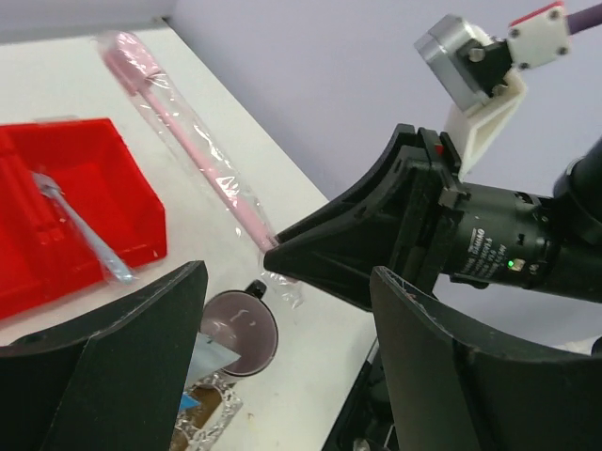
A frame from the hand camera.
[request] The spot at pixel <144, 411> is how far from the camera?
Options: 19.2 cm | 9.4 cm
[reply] 9.4 cm
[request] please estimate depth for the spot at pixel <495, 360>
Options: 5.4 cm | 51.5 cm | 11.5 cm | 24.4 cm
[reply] 5.4 cm
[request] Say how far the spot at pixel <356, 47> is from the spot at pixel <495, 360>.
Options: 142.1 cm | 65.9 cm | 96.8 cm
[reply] 65.9 cm
